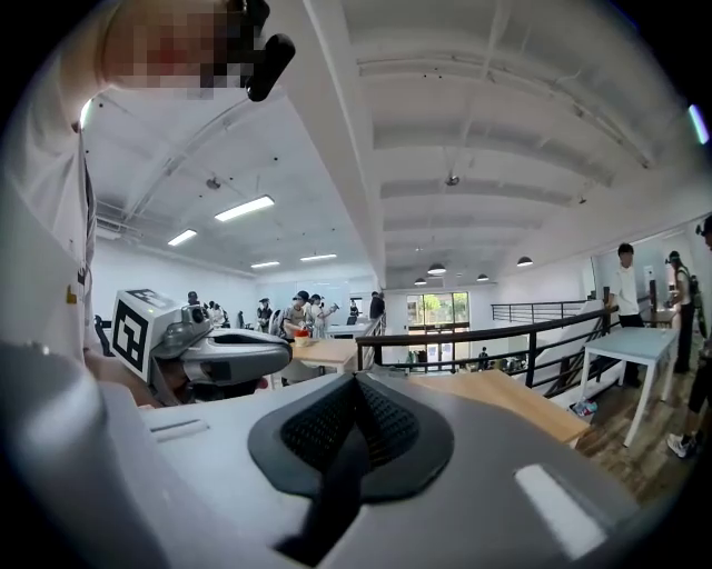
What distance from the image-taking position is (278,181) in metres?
2.763

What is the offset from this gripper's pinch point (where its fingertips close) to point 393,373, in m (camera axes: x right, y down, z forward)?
(0.249, 0.505, 0.901)

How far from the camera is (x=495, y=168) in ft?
7.542

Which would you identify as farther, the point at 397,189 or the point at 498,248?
the point at 498,248

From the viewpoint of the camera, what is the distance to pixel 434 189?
3.198m

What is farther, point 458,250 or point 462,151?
point 458,250

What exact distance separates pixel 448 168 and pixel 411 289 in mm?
4733

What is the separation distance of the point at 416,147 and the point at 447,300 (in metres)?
5.981

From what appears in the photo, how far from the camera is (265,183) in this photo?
2755mm

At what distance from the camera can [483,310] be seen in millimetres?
6359

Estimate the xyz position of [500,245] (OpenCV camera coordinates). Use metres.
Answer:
(5.506, -1.634, 5.188)

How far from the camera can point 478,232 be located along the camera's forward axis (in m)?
4.827

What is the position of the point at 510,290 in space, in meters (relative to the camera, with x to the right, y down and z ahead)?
(6.468, 0.120, 5.624)

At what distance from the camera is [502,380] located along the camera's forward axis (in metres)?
0.786

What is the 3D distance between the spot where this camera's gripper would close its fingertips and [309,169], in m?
3.376

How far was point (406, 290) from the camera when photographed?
662.2cm

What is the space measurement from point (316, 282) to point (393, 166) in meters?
4.793

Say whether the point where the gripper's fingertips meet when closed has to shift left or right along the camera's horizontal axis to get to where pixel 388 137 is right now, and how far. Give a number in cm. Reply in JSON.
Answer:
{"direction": "right", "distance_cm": 48.7}

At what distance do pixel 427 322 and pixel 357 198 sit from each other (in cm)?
622.5

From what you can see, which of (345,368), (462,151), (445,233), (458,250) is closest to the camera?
(345,368)

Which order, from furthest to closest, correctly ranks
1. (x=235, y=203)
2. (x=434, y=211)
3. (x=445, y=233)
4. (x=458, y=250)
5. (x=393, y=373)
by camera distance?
(x=458, y=250)
(x=445, y=233)
(x=434, y=211)
(x=235, y=203)
(x=393, y=373)

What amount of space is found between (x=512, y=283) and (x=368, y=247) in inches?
273.19

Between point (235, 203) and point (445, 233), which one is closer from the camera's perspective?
point (235, 203)

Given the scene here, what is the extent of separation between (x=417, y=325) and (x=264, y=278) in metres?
6.604

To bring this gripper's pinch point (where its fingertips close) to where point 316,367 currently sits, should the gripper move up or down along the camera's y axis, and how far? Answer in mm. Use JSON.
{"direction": "down", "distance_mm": 805}

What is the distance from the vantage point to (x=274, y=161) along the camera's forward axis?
2253 mm

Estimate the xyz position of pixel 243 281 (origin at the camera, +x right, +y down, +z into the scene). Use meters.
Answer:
(-4.709, -0.252, 6.294)
